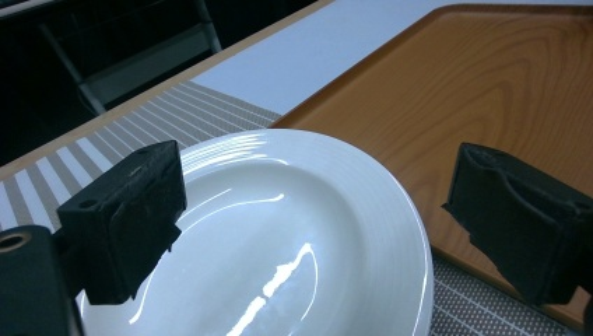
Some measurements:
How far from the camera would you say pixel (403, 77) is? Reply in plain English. Pixel (403, 77) has a depth from the camera of 319 mm.
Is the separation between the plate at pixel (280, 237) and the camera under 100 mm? No.
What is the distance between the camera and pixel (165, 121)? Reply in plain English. Along the camera's viewing axis, pixel (165, 121) is 362 mm out.
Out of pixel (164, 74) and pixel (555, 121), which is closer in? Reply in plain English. In this photo, of pixel (164, 74) and pixel (555, 121), the one closer to the camera is pixel (555, 121).
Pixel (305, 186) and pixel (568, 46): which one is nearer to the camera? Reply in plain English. Pixel (305, 186) and pixel (568, 46) differ in depth, and the closer of them is pixel (305, 186).
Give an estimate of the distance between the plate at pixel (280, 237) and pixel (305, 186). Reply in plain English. A string stretched from the plate at pixel (280, 237) to pixel (305, 186) would measure 37 mm.
